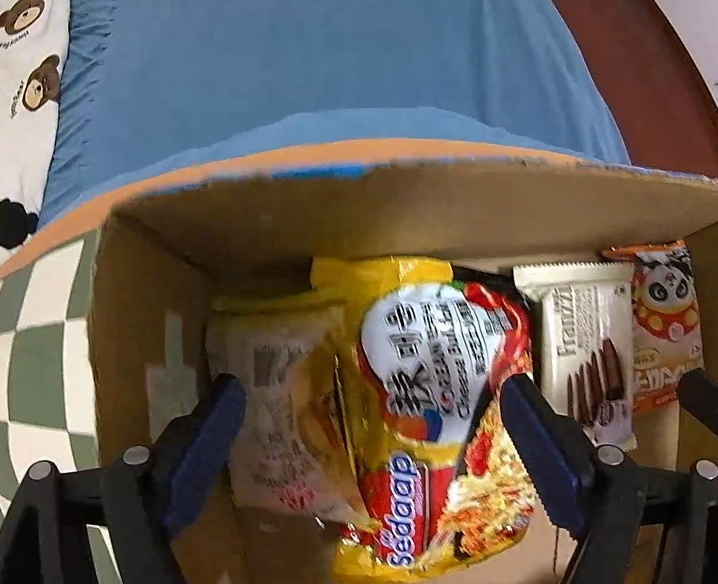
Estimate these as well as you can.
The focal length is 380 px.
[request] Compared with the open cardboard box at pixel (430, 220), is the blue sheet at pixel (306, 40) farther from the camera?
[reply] yes
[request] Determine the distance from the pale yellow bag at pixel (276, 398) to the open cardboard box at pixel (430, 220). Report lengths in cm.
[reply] Straight line: 9.3 cm.
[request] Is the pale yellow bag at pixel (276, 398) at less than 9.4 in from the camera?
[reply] yes
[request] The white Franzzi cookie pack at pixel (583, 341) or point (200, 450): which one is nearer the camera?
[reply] Point (200, 450) is nearer.
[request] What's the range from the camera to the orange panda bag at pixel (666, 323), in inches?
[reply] It's about 7.3 in away.
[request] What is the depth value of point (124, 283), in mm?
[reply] Roughly 112 mm from the viewpoint.
